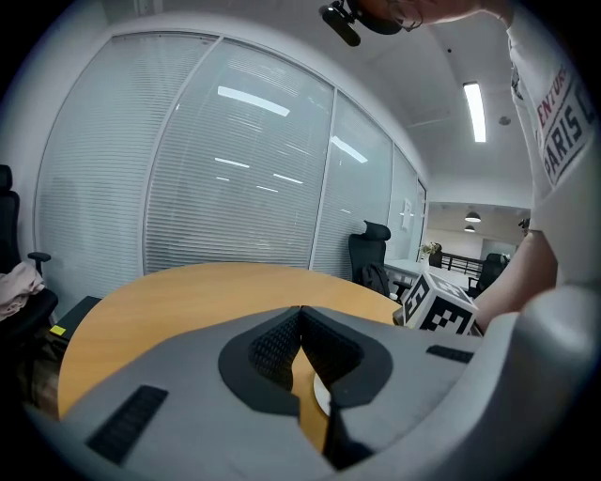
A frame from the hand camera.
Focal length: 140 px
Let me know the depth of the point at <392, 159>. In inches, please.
58.8 in
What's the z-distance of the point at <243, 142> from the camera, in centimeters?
68.8 cm
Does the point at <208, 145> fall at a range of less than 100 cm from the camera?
Yes
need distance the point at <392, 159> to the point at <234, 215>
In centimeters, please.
195.1 cm
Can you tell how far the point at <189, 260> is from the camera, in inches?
25.3 in
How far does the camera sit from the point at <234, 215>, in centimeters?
73.5 cm
